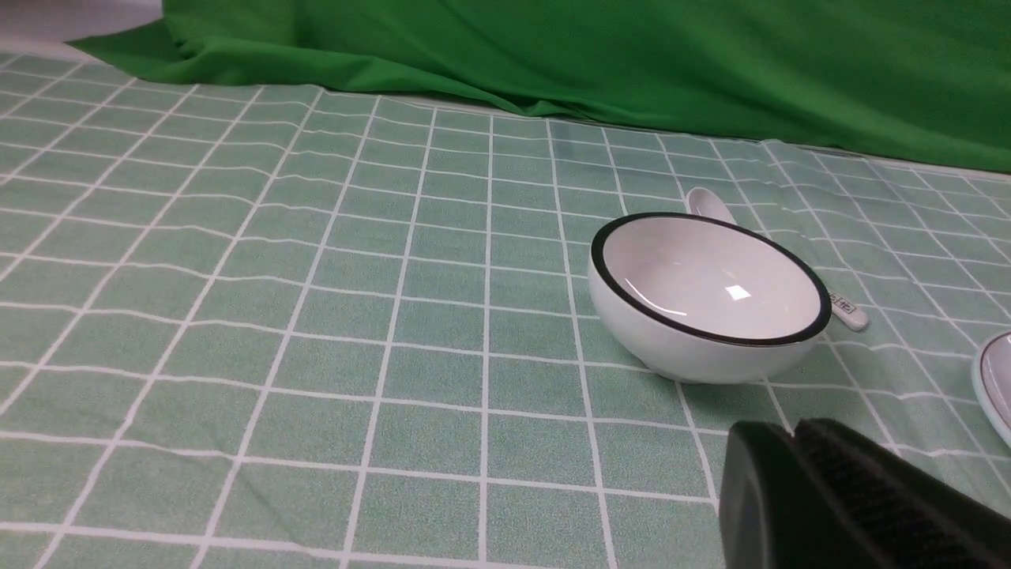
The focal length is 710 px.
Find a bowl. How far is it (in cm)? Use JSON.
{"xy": [711, 301], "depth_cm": 37.4}
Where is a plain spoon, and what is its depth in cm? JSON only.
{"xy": [711, 202], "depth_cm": 47.7}
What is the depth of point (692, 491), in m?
0.296
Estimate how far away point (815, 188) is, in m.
0.568
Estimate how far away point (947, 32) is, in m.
0.606
